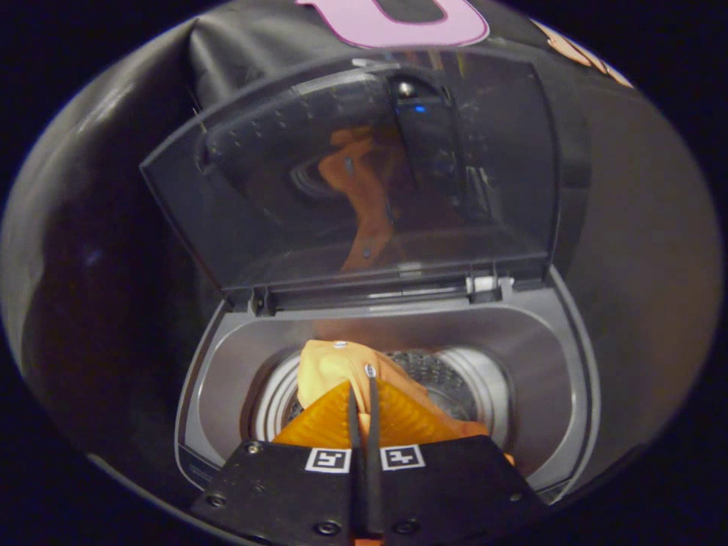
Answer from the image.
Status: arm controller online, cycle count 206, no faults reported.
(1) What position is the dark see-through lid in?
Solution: raised open
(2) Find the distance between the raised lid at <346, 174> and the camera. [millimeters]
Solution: 175mm.
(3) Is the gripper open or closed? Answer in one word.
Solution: closed
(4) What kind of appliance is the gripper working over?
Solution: a top-loading washing machine
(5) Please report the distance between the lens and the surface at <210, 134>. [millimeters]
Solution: 147mm.
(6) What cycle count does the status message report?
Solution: 206 cycles
